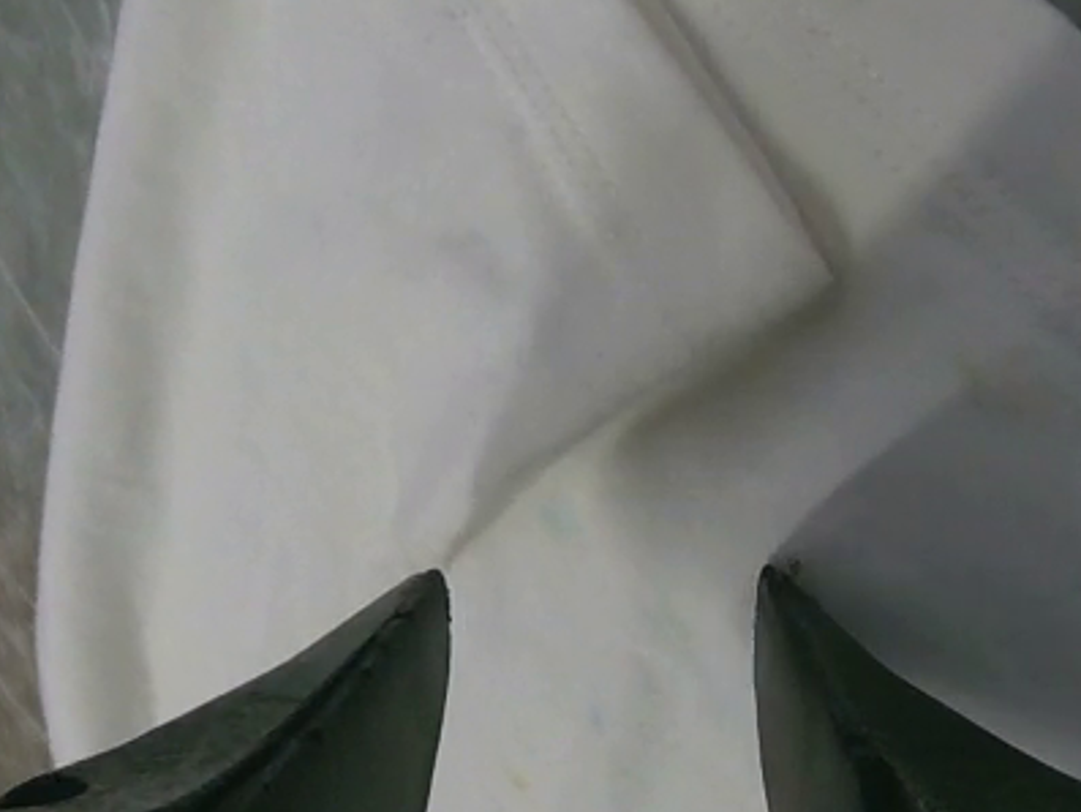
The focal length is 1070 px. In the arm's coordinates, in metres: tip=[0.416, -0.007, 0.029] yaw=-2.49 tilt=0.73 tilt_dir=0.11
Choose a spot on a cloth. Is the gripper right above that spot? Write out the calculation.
Cloth: pixel (589, 197)
Spot straight below the gripper: (661, 558)
Error right in the image: about -0.009 m
Error up in the image: about 0.053 m
Image right, in the arm's axes = (cos(yaw), sin(yaw)) = (cos(-2.49), sin(-2.49)) = (-0.795, -0.606)
Image up, in the arm's axes = (-sin(yaw), cos(yaw)) = (0.606, -0.795)
Move = error right * image right + error up * image up = -0.009 * (-0.795, -0.606) + 0.053 * (0.606, -0.795) = (0.039, -0.037) m
New position = tip + move = (0.416, -0.007) + (0.039, -0.037) = (0.455, -0.044) m
Length of the move = sqrt(0.039^2 + (-0.037)^2) = 0.054 m
Lined up (within 0.02 m)? 0.054 >= 0.02, so no
